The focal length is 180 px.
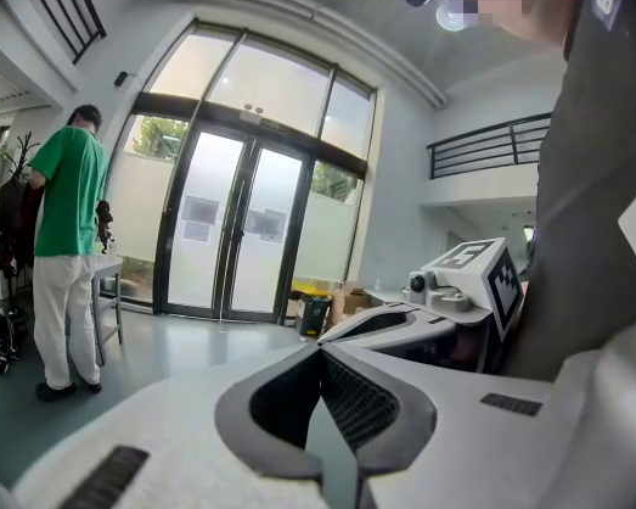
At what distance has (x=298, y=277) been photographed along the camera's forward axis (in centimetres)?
256.8

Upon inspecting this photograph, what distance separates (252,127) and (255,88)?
0.704 m

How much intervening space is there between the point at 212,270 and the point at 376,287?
220.7 centimetres

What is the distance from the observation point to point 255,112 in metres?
2.056

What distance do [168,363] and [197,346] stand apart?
37.7 centimetres

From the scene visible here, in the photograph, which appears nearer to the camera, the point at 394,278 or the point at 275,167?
the point at 275,167

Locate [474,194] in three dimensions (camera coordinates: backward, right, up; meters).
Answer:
(-2.161, 2.319, 0.895)

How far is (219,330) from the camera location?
1918 millimetres

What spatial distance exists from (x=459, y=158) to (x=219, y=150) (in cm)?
376.6

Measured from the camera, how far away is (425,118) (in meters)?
2.960

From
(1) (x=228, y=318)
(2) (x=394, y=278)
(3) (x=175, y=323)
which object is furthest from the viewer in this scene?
(2) (x=394, y=278)

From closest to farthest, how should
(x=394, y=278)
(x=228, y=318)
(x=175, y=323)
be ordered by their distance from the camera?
(x=175, y=323) < (x=228, y=318) < (x=394, y=278)

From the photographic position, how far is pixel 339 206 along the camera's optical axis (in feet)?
9.008

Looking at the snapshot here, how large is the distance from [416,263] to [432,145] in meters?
2.333

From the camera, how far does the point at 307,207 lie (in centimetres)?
252.8

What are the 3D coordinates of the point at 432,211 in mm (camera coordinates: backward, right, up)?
(-3205, 2230, 847)

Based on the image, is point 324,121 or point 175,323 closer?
point 175,323

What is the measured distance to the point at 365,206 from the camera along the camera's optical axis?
8.897ft

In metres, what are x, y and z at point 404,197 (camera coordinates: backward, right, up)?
(-2.869, 1.459, 0.960)

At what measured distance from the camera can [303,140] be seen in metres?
2.320

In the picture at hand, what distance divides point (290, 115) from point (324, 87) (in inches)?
36.45

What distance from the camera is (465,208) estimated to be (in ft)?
10.233
